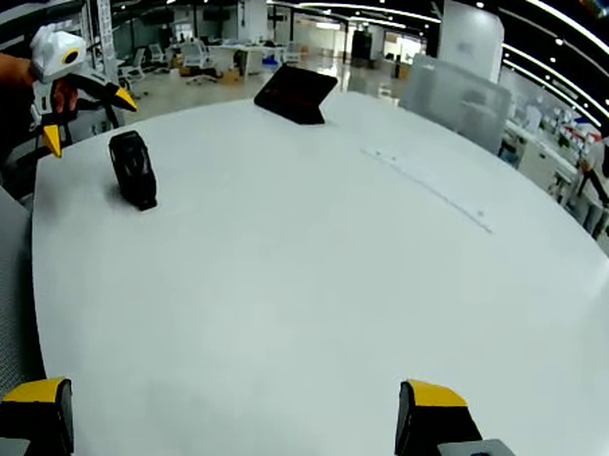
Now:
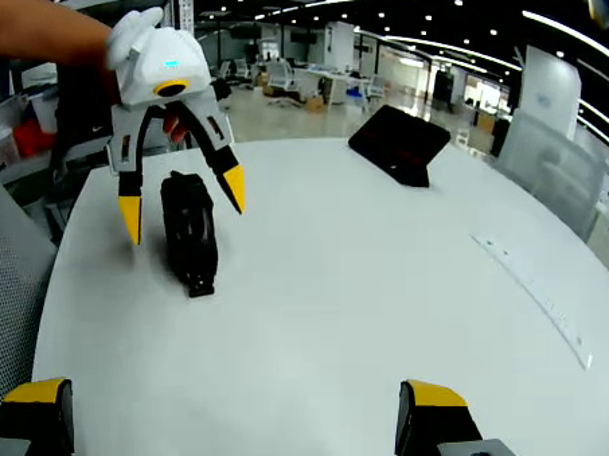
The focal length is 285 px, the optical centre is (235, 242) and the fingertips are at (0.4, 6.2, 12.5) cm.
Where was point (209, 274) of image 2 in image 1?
[151, 195]
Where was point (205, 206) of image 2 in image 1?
[142, 149]
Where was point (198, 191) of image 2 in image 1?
[135, 139]
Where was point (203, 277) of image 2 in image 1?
[147, 198]
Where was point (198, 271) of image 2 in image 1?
[143, 193]
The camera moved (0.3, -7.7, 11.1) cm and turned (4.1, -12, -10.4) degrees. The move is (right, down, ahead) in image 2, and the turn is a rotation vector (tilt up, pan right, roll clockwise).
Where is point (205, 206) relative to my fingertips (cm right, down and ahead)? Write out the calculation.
Match in image 1: (142, 149)
Lens distortion: too large to triangulate
Estimated depth: about 25.9 cm
Right of the camera = (x - centre x) * depth / focal length = (205 - 235) * 25.9 / 285 = -2.7 cm
Down from the camera = (y - centre y) * depth / focal length = (206 - 242) * 25.9 / 285 = -3.3 cm
From the fingertips = (right, down, depth) - fingertips = (-2.7, -3.3, 25.9) - (0.4, 6.2, 12.5) = (-3.1, -9.5, 13.4) cm
Between the fingers? no
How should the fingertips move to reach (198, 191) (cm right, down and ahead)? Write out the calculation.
Match in image 1: (135, 139)
Lens distortion: too large to triangulate
Estimated depth: about 26.4 cm
Right of the camera = (x - centre x) * depth / focal length = (198 - 235) * 26.4 / 285 = -3.4 cm
Down from the camera = (y - centre y) * depth / focal length = (191 - 242) * 26.4 / 285 = -4.7 cm
From the fingertips = (right, down, depth) - fingertips = (-3.4, -4.7, 26.4) - (0.4, 6.2, 12.5) = (-3.8, -10.9, 13.9) cm
Between the fingers? no
